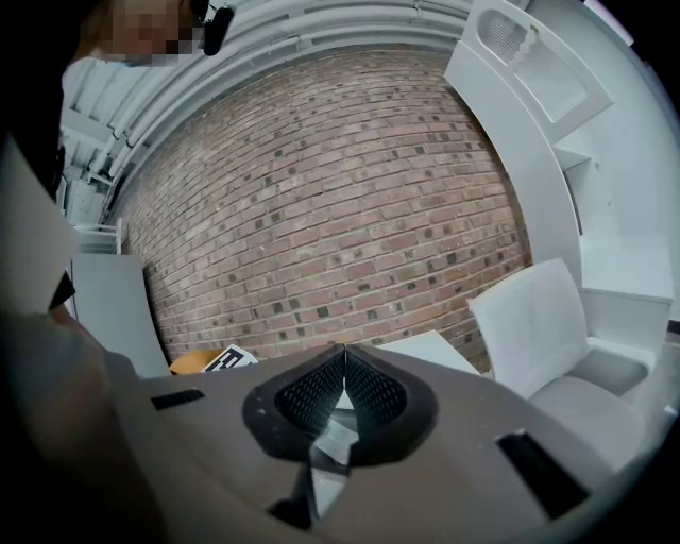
* **more distant of pixel (460, 159) / pixel (209, 321):** pixel (209, 321)
* **larger camera distance pixel (379, 338) or pixel (296, 363):** pixel (379, 338)
* **farther one between pixel (279, 364) and pixel (360, 279):** pixel (360, 279)
